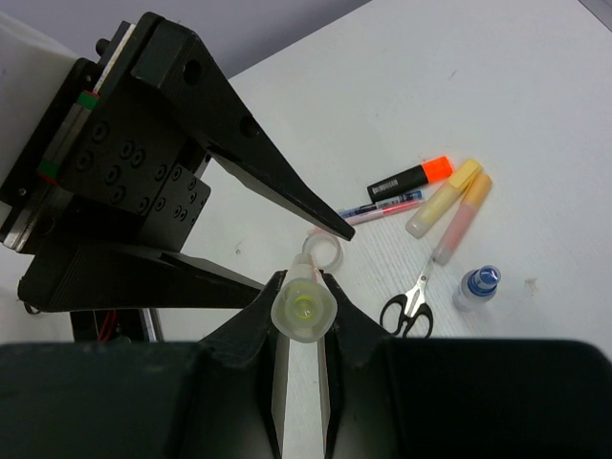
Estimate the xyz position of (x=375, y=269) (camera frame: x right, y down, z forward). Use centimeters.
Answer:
(8.9, 5.0, 46.1)

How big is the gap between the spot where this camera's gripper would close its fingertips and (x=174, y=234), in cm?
7.2

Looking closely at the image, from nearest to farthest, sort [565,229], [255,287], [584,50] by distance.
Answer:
[255,287], [565,229], [584,50]

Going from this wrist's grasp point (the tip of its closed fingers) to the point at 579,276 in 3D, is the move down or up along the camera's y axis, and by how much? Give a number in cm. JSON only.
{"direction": "down", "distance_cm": 3.2}

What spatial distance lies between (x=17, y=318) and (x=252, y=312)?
64.6 centimetres

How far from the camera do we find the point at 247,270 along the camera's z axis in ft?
1.652

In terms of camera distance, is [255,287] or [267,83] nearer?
[255,287]

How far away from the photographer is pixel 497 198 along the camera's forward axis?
1.470ft

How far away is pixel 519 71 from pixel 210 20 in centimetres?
43.7

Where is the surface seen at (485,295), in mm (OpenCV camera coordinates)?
(163, 61, 334)

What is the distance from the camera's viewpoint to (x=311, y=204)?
168mm

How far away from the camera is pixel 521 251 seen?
42.4 centimetres

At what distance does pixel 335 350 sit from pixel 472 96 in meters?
0.515

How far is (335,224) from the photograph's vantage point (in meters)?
0.178

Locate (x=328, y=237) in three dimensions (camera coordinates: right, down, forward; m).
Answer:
(0.033, 0.012, 0.484)

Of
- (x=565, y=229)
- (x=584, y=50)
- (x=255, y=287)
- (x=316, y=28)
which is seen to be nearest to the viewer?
(x=255, y=287)

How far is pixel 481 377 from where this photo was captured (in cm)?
3.1

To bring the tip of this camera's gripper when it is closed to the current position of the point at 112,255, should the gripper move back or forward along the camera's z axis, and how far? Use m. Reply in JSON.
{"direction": "back", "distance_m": 0.028}

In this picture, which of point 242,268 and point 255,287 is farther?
point 242,268

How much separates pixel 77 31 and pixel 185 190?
0.476 metres

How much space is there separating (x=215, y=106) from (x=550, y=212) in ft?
1.423

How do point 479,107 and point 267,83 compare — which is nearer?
point 479,107

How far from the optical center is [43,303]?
0.355ft

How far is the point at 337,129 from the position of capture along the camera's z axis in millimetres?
534

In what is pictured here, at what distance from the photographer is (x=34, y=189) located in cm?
11.9

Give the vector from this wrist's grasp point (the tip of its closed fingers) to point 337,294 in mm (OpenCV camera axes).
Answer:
(10, -1, -34)

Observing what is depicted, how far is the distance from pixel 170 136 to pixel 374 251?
359 millimetres
